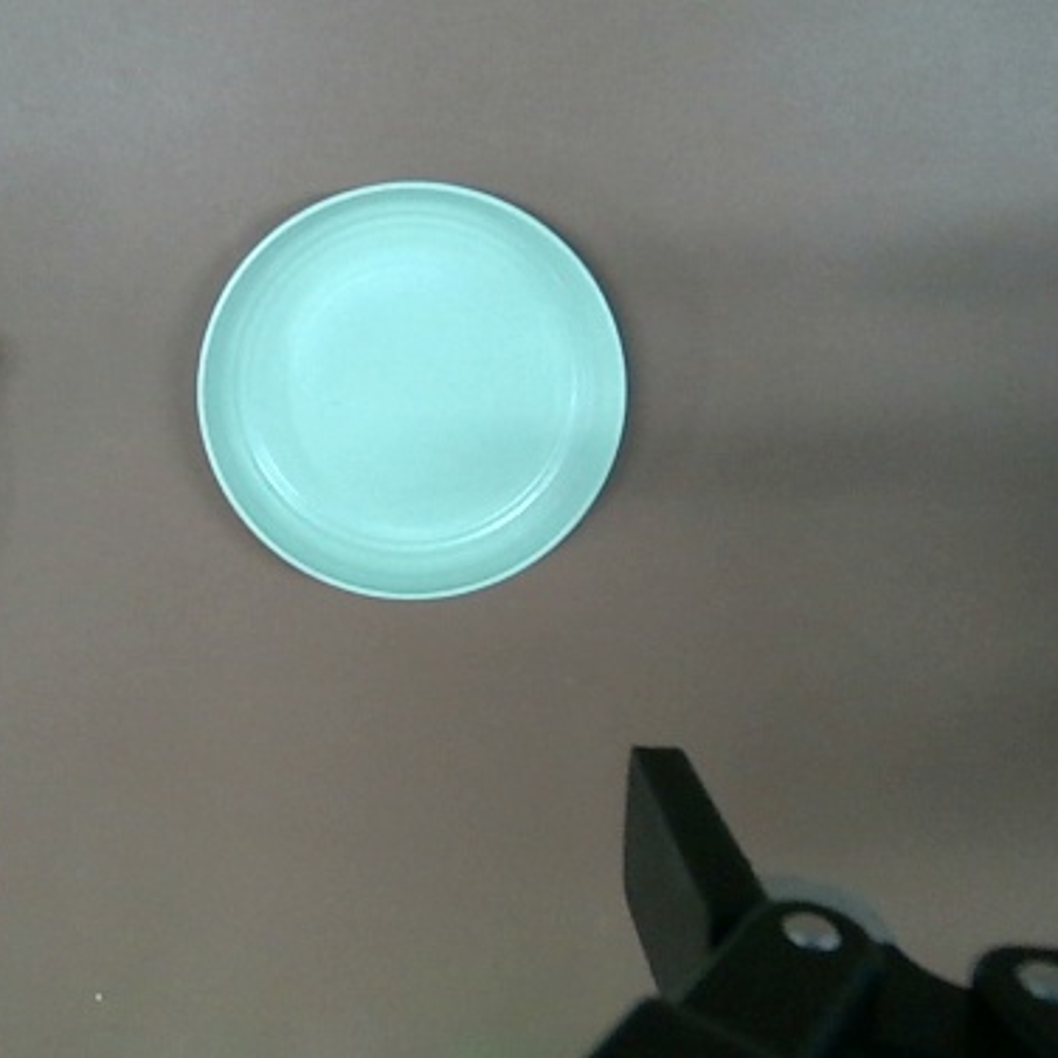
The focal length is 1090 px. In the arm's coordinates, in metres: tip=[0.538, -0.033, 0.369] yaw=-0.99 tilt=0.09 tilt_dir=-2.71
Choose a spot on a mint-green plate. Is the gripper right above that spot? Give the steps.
Mint-green plate: at (409, 355)
Spot straight below the gripper: (367, 386)
Error right in the image ≈ 0.020 m
Error up in the image ≈ 0.014 m
Image right, in the arm's axes = (cos(yaw), sin(yaw)) = (cos(-0.99), sin(-0.99)) = (0.549, -0.836)
Image up, in the arm's axes = (-sin(yaw), cos(yaw)) = (0.836, 0.549)
Move = error right · image right + error up · image up = 0.020 · (0.549, -0.836) + 0.014 · (0.836, 0.549) = (0.023, -0.009) m
Target = tip + move = (0.538, -0.033) + (0.023, -0.009) = (0.561, -0.042) m
Length of the move = √(0.023² + (-0.009)²) = 0.025 m
Lined up (within 0.02 m)? 0.025 ≥ 0.02, so no
